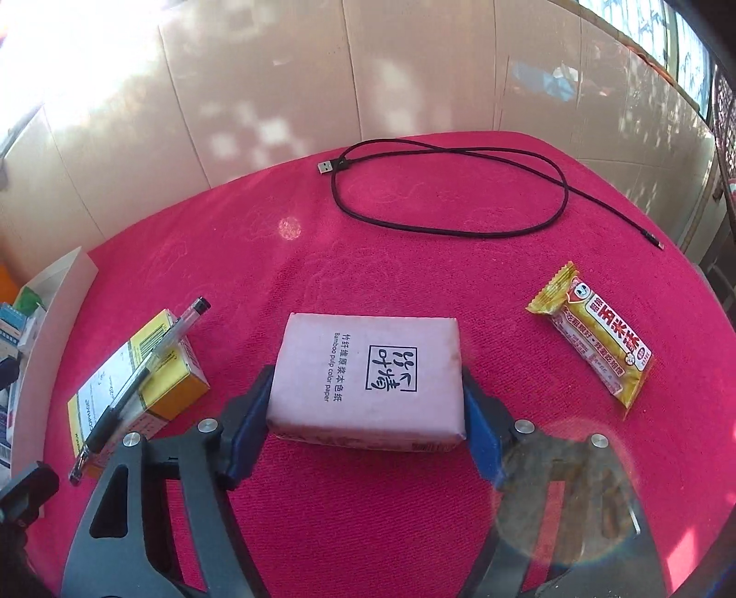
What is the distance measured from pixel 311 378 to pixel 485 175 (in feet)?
0.784

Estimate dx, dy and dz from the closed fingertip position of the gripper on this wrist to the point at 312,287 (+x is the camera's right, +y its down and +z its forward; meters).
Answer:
(-0.032, -0.044, 0.039)

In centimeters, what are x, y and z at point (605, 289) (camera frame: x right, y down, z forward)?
(15.9, -0.8, 13.8)

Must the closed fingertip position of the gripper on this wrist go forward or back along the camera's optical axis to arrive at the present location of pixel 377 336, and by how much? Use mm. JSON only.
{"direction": "back", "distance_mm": 23}

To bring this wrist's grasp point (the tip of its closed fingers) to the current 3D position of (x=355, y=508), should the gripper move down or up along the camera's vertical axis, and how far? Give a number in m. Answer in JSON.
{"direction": "down", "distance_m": 0.047}

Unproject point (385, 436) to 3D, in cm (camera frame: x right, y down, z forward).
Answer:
(0.7, 4.5, 8.7)

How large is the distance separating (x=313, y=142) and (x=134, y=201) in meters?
0.252

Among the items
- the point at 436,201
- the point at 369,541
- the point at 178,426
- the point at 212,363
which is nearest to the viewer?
the point at 369,541

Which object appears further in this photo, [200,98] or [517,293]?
[200,98]

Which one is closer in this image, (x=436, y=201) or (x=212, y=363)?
(x=212, y=363)

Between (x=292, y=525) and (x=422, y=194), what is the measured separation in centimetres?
23.6

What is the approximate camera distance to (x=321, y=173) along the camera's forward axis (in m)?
0.264

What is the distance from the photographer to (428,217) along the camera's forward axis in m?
0.198

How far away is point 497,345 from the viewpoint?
0.129 m

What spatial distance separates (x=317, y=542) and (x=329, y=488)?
26mm

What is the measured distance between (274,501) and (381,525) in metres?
0.046

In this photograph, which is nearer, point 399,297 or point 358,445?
point 358,445

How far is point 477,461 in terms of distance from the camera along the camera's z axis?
0.078m

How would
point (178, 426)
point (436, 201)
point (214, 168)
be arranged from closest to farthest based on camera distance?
1. point (178, 426)
2. point (436, 201)
3. point (214, 168)

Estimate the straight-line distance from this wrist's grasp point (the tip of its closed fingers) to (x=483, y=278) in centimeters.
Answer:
8.9

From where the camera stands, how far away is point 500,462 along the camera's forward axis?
6.4 cm

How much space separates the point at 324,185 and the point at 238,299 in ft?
0.456

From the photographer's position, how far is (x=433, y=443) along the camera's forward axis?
0.087m

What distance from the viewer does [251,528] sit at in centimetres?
8.6

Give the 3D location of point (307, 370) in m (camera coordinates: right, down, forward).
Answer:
(-0.021, 0.026, 0.101)

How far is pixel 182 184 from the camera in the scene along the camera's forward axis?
278mm

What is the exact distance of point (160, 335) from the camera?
0.130 meters
